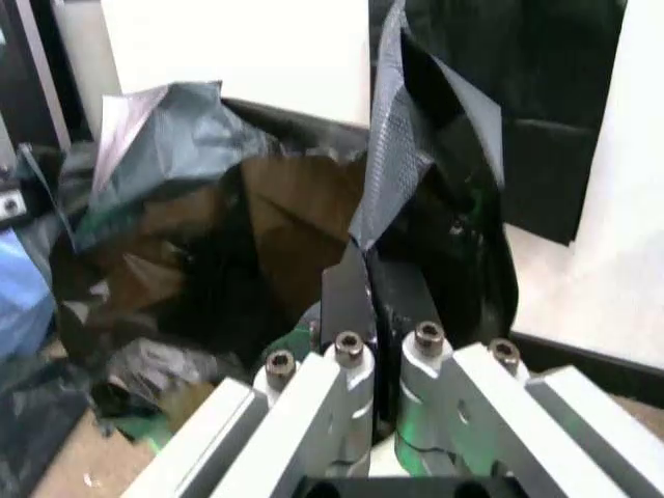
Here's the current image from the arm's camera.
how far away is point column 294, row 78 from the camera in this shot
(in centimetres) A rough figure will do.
58 cm

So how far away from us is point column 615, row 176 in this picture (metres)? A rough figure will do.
0.47 m

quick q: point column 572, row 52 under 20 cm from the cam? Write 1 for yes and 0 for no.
0

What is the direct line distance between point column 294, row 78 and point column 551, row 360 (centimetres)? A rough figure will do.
57 cm

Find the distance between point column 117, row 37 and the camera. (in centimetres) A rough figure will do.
67 cm

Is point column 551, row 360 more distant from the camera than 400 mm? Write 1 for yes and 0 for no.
1

